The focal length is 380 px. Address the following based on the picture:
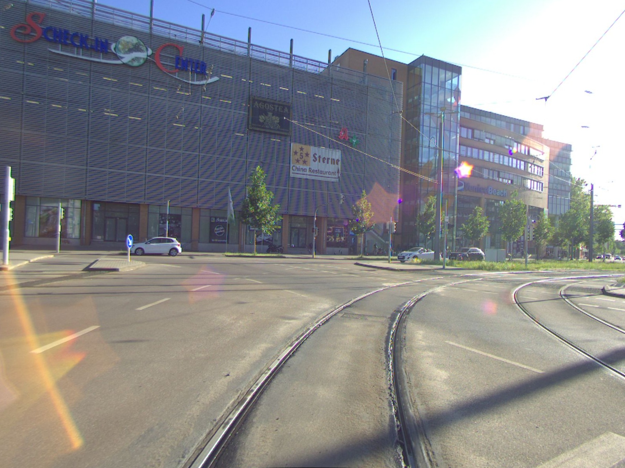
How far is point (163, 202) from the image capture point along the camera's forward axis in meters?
41.6

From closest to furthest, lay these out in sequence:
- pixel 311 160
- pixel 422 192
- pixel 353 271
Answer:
pixel 353 271
pixel 311 160
pixel 422 192

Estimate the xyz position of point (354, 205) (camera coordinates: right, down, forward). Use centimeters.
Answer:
(474, -304, 4287)

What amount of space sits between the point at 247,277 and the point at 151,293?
479 centimetres

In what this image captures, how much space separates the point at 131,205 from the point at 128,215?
105 cm

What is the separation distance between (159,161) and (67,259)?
2714 centimetres

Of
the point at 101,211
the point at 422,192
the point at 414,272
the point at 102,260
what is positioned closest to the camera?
the point at 102,260

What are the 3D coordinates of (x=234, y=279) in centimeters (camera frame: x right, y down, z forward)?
(-249, 140, 1240)

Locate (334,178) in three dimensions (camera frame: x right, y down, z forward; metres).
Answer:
(2.93, -6.90, 49.67)

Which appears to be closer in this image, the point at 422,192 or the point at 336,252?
the point at 336,252

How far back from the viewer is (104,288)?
8864 millimetres

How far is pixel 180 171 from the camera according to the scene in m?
41.7

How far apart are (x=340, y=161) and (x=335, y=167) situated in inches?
41.3

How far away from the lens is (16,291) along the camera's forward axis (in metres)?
7.44

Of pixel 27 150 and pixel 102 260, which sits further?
pixel 27 150

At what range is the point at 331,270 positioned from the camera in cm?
1895

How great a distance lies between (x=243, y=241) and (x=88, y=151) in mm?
17515

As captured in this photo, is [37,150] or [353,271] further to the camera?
[37,150]

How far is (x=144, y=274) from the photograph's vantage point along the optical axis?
12.1 meters

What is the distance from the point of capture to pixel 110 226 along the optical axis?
41273 mm

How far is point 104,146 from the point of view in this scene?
127ft

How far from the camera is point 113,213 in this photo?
41403mm

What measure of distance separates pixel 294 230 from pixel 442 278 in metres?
33.8
